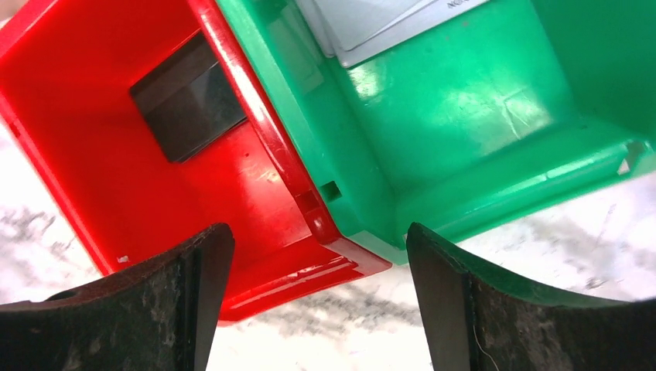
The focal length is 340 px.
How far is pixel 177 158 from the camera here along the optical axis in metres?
0.206

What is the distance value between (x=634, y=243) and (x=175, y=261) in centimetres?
21.4

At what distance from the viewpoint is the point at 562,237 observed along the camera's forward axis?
0.178 m

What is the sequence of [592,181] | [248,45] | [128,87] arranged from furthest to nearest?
[128,87], [592,181], [248,45]

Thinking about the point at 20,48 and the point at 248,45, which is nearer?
the point at 248,45

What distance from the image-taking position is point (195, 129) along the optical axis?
20.1cm

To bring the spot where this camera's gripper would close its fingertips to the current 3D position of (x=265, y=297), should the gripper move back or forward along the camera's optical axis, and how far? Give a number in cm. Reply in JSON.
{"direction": "forward", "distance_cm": 2.2}

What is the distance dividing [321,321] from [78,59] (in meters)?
0.207

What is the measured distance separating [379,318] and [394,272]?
0.118 ft

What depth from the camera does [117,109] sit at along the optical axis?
0.630 feet

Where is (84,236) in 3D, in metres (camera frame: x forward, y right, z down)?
(0.154, -0.114, 0.023)

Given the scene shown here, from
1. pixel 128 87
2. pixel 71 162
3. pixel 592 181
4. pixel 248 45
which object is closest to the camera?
pixel 248 45

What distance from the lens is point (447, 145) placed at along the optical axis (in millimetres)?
180

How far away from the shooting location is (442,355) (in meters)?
0.102

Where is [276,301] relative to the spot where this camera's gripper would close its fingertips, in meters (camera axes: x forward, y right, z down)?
(0.021, -0.022, 0.039)

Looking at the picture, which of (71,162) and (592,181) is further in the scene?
(71,162)

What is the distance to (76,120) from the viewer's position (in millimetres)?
170

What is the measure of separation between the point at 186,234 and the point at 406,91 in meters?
0.152

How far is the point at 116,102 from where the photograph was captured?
0.193m

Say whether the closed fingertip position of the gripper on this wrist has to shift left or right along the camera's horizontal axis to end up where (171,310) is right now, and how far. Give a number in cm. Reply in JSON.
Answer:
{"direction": "left", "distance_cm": 3.9}

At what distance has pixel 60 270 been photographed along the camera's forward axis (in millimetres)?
284

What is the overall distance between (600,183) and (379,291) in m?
0.130

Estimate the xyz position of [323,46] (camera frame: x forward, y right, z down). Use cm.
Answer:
(17.9, -0.3, -7.5)

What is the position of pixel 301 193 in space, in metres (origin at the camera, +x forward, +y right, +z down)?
(0.123, -0.011, 0.002)

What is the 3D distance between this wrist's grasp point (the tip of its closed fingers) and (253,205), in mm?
78

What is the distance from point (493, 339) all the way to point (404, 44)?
0.488 feet

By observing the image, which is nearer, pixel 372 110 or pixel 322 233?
pixel 322 233
